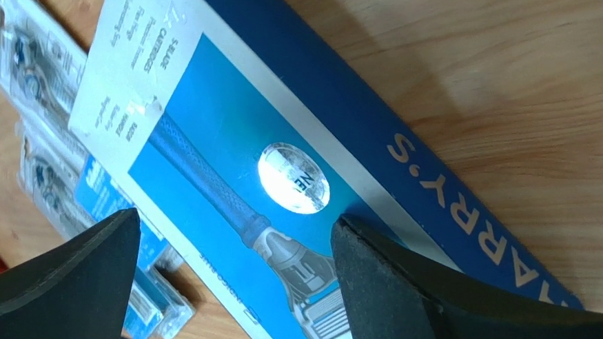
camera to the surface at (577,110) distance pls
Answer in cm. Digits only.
12.9
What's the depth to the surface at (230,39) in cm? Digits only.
13.0
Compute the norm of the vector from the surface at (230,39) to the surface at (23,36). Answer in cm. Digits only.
20.1
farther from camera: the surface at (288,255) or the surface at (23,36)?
surface at (23,36)
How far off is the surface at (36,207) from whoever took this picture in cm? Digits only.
38.5
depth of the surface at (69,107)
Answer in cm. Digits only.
26.4
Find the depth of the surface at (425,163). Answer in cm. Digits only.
14.9
